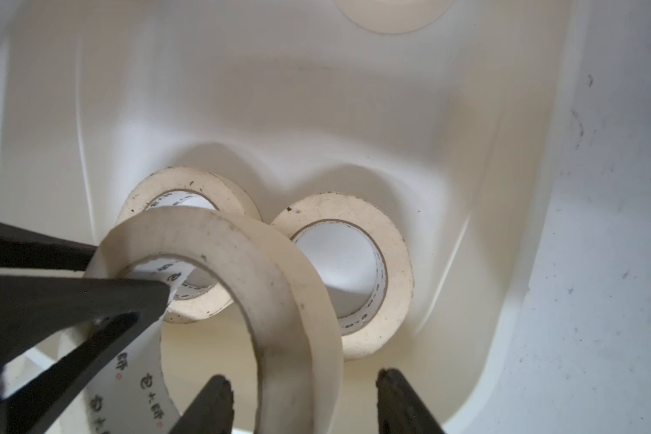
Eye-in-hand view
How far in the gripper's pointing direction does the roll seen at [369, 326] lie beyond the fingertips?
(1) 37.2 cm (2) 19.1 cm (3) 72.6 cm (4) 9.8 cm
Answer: (4)
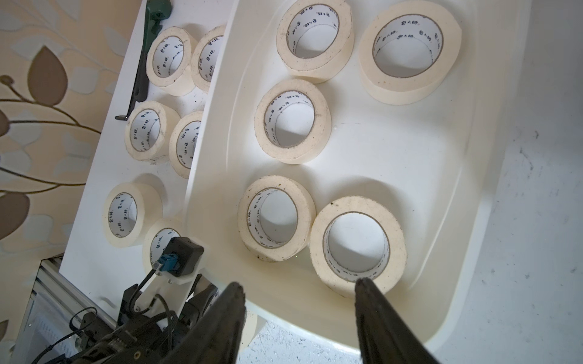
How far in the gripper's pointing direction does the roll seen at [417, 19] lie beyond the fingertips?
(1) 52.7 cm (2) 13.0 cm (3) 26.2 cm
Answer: (3)
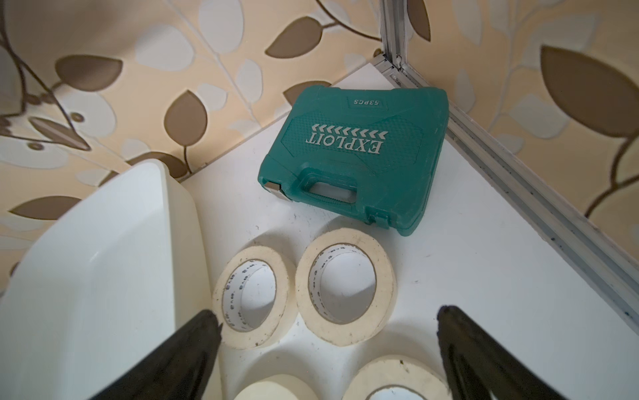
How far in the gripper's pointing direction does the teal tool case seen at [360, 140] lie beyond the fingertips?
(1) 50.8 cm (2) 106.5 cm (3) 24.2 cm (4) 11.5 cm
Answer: (3)
